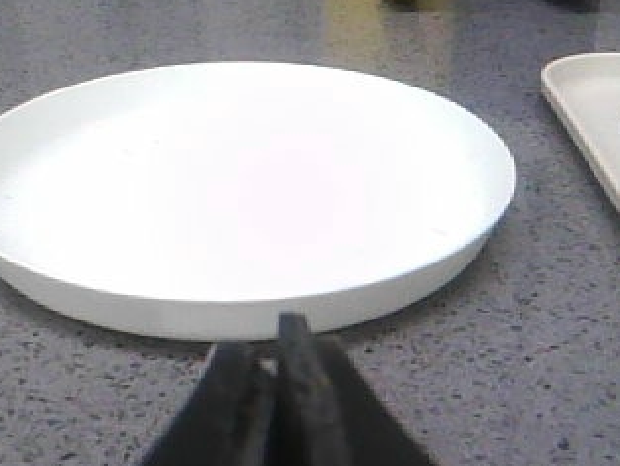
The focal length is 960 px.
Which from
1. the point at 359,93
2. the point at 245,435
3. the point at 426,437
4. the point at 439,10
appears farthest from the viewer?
the point at 439,10

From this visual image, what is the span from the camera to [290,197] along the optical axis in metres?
0.33

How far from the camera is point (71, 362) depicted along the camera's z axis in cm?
25.0

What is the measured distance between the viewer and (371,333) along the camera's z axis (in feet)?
0.87

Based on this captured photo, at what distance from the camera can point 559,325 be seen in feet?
0.88

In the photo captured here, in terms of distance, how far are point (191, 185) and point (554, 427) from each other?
16.1 centimetres

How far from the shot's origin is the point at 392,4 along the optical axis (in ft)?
1.83

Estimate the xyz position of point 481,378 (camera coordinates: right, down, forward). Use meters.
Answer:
(0.043, 0.036, 0.247)

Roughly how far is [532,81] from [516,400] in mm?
236

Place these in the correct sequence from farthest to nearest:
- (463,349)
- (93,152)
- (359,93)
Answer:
(359,93) → (93,152) → (463,349)

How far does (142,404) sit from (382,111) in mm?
182

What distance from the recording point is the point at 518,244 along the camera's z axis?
308 millimetres

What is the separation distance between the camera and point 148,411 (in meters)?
0.23

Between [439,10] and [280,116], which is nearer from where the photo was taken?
[280,116]

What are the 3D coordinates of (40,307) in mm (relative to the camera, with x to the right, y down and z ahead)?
(-77, 21, 273)

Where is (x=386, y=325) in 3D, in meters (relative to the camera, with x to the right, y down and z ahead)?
(0.021, 0.025, 0.268)

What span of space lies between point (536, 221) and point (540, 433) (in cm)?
11.0

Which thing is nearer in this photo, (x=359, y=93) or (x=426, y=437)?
(x=426, y=437)

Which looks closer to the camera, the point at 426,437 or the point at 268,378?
the point at 268,378

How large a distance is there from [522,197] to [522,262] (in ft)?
0.15

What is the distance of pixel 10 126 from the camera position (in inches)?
13.58

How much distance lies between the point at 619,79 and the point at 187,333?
0.864 feet

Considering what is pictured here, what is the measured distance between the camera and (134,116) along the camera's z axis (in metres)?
0.38
